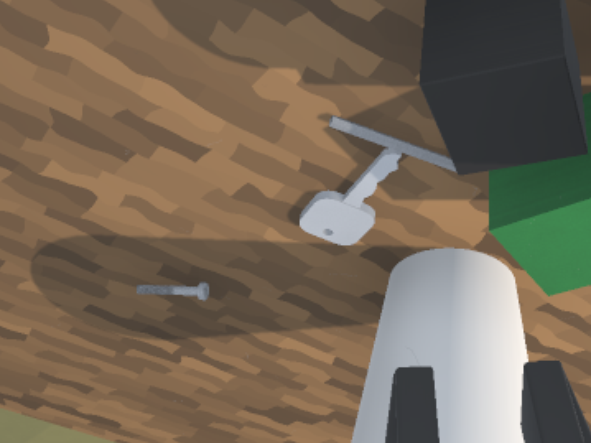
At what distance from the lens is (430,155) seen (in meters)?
0.27

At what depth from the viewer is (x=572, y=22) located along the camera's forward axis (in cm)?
21.8

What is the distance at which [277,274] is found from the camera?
34.3 centimetres

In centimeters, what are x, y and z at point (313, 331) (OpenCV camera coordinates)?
(0.9, 5.1, 37.8)

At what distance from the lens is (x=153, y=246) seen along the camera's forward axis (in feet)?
1.11

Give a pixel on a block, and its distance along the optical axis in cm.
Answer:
(504, 73), 19.0 cm

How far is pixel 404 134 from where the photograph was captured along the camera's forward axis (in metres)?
0.26

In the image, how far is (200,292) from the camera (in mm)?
351

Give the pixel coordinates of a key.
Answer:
(348, 208)

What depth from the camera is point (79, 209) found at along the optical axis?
32.6 cm

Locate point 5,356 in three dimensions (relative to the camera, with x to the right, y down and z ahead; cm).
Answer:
(-14.7, 6.9, 44.2)

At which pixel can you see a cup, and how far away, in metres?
(474, 391), 0.267 metres

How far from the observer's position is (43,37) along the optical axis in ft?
0.84

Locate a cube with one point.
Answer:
(560, 214)
